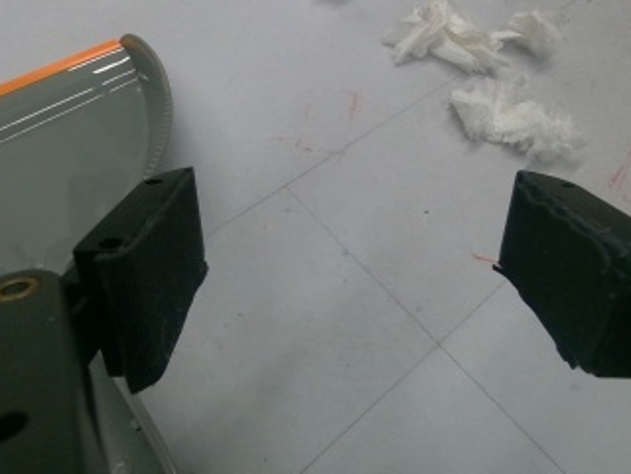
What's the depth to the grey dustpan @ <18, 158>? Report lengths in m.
Depth: 0.203 m.
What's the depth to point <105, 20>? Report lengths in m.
Depth: 0.259 m.
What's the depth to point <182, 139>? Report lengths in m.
Depth: 0.210 m.
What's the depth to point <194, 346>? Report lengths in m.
Depth: 0.158 m.
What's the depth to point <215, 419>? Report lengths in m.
Depth: 0.145 m.
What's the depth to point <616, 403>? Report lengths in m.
Depth: 0.144 m.
